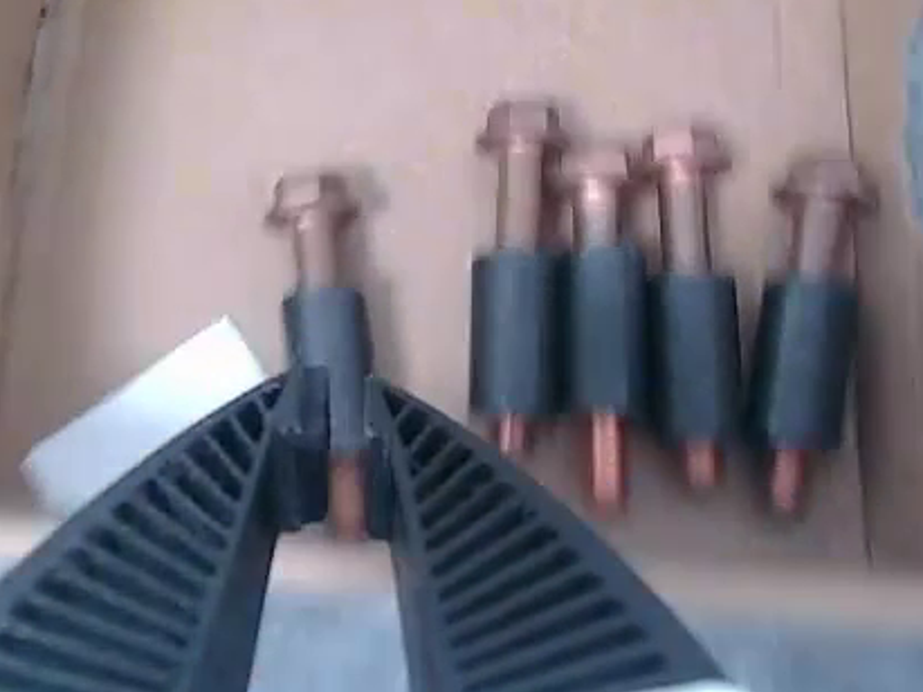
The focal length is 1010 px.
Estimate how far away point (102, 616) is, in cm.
9.0
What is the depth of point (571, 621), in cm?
9.1
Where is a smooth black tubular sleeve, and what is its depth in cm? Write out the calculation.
Position in the image: (802, 358)
Endpoints: (792, 447), (811, 279)
Apparent span = sqrt((811 - 792)^2 + (447 - 279)^2) = 169 px
Real span: about 3.4 cm
Distance from the camera = focal length * real span / apparent span = 1010 * 3.4 / 169 = 20.3 cm
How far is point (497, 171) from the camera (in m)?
0.227
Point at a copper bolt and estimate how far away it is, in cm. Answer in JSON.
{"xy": [598, 171], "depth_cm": 21.5}
